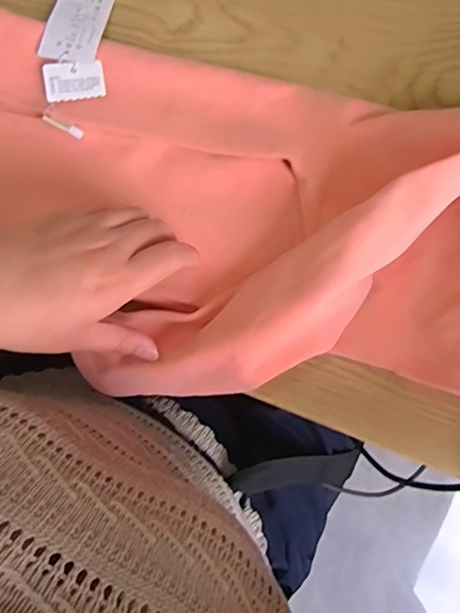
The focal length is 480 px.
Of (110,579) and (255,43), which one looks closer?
(110,579)

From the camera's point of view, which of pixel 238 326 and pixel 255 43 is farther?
pixel 255 43

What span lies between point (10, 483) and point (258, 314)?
158mm

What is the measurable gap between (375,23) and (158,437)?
38.0cm

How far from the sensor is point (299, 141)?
347 mm

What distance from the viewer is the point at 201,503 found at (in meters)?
0.271

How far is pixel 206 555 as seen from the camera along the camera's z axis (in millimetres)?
245

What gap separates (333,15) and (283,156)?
147mm

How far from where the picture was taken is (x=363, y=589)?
3.461 ft

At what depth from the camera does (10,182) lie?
14.61 inches

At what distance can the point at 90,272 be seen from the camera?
0.885ft

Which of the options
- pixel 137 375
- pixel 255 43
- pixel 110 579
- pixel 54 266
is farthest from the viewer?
pixel 255 43

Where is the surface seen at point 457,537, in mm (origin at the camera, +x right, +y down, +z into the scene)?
(503, 499, 1106)

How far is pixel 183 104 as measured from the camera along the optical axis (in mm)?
363

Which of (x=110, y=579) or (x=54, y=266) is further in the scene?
(x=54, y=266)

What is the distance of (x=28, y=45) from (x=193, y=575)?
0.385 meters

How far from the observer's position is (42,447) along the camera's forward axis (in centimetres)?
25.4

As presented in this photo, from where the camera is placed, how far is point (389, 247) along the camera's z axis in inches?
11.68

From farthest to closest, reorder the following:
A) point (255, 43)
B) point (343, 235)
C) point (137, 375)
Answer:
point (255, 43) > point (137, 375) > point (343, 235)

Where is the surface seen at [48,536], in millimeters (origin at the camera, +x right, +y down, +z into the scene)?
(-76, 94, 220)

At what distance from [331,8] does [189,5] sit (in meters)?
0.121

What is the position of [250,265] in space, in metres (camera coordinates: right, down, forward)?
(0.016, -0.033, 0.355)

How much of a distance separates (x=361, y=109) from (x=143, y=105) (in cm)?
17.0
